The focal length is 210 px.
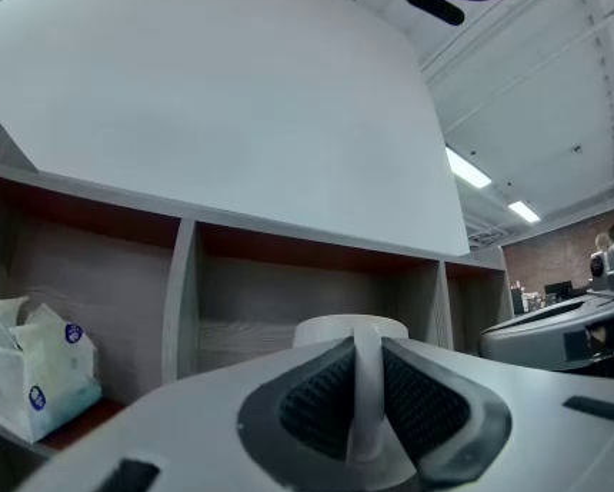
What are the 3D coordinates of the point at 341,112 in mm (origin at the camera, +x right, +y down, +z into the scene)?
(72, -329, 472)

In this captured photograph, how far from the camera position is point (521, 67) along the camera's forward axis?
0.83 meters

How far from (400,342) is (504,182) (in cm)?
367.0

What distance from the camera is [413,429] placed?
6.9 cm

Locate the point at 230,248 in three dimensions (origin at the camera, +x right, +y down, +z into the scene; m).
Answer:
(-0.088, 0.003, 0.254)

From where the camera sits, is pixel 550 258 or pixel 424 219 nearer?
pixel 424 219

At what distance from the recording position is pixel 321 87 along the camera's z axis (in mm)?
471

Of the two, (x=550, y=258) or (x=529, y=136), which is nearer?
(x=529, y=136)

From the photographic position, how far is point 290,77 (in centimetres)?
44.2

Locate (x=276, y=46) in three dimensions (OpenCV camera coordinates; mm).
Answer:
(-114, -518, 457)

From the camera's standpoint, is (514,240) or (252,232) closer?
(252,232)

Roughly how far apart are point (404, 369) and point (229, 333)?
0.26 m

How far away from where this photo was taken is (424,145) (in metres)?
0.58

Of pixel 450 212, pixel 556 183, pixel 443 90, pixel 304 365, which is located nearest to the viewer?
pixel 304 365

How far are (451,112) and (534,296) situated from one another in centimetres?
219.3

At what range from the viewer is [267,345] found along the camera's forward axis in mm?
293

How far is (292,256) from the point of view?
0.910 ft

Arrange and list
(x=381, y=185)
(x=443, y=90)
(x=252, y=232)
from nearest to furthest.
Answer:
(x=252, y=232) < (x=381, y=185) < (x=443, y=90)

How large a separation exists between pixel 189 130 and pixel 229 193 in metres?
0.14

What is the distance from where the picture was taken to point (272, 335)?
0.30 metres

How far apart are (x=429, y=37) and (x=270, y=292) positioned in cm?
186.3

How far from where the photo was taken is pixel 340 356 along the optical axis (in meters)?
0.09

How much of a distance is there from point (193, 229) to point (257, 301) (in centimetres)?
15.8
